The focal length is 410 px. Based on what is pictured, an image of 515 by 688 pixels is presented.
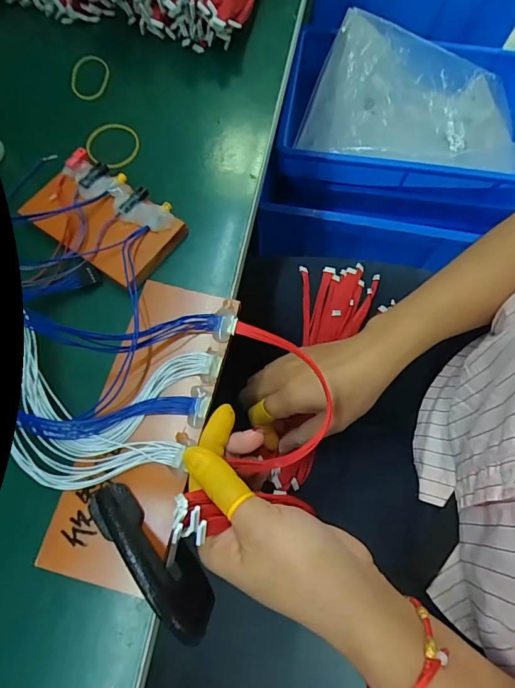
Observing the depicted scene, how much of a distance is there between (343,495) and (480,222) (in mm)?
582

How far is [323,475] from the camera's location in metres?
0.416

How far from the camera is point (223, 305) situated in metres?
0.304

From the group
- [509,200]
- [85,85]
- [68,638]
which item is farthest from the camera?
[509,200]

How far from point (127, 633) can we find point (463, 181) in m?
0.734

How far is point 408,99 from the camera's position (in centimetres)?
72.5

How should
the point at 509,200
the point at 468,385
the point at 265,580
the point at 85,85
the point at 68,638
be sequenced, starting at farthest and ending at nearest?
the point at 509,200
the point at 85,85
the point at 468,385
the point at 68,638
the point at 265,580

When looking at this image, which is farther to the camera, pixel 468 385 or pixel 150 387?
pixel 468 385

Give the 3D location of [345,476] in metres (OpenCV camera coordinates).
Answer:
(0.088, 0.133, 0.415)

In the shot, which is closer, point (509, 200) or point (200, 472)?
point (200, 472)

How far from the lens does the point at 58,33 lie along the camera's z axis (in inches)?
16.86

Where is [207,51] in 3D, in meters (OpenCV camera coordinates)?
(-0.050, -0.292, 0.413)

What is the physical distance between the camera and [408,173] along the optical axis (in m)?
0.672

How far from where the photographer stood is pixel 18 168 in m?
0.400

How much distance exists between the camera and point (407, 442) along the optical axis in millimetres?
421

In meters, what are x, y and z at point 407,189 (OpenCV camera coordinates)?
(0.256, -0.264, 0.708)

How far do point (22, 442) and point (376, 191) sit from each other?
667mm

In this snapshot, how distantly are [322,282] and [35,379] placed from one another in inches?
11.18

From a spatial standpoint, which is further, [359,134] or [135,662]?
[359,134]

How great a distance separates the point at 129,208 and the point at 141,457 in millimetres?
193

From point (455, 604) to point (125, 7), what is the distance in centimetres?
62.6

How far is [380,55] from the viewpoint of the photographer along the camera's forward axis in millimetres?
702

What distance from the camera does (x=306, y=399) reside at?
1.123 ft
